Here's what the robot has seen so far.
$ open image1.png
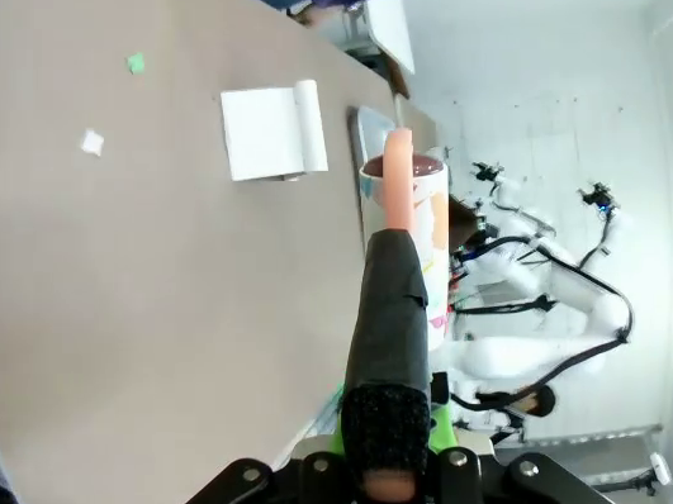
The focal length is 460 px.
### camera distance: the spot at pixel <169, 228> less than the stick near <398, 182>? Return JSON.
{"estimate": false}

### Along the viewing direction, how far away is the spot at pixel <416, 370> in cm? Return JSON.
{"estimate_cm": 10.2}

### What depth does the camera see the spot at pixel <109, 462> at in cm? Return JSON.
{"estimate_cm": 29.7}

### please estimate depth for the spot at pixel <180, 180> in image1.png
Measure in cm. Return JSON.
{"estimate_cm": 42.0}

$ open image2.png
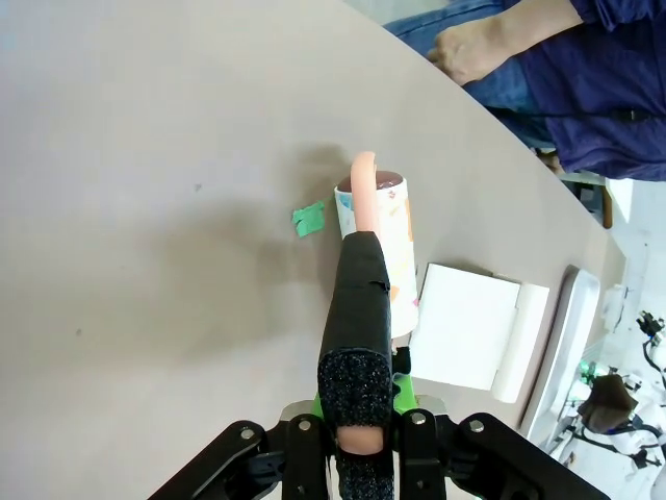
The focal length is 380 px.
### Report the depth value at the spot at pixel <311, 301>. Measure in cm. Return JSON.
{"estimate_cm": 24.7}

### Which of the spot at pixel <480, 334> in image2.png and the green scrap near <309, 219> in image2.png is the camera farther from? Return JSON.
{"estimate": "spot at pixel <480, 334> in image2.png"}

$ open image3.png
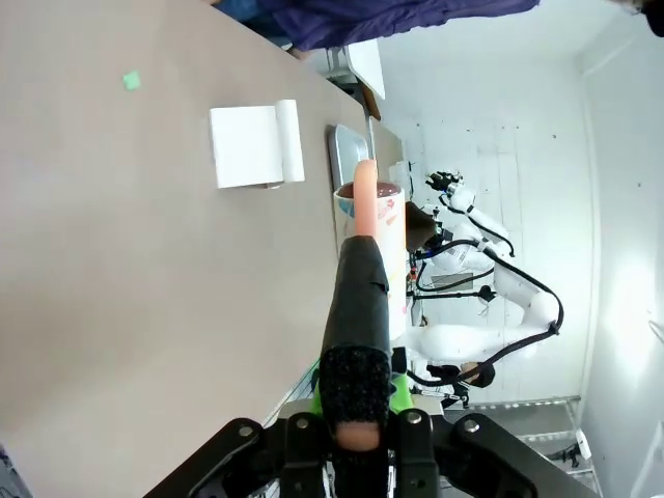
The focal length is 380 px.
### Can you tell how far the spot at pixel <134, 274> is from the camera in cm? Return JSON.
{"estimate_cm": 31.6}

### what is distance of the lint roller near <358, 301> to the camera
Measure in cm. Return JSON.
{"estimate_cm": 12.0}

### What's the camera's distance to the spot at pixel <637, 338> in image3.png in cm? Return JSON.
{"estimate_cm": 228.6}

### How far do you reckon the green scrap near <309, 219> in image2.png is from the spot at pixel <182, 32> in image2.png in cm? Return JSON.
{"estimate_cm": 13.3}

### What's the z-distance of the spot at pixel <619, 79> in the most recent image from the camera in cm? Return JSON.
{"estimate_cm": 226.6}

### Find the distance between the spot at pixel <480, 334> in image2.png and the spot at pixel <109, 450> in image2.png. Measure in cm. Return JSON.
{"estimate_cm": 29.6}

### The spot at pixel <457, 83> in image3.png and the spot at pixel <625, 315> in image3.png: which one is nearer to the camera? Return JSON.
{"estimate": "spot at pixel <625, 315> in image3.png"}

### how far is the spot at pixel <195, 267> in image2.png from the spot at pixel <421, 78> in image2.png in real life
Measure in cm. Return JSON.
{"estimate_cm": 22.3}

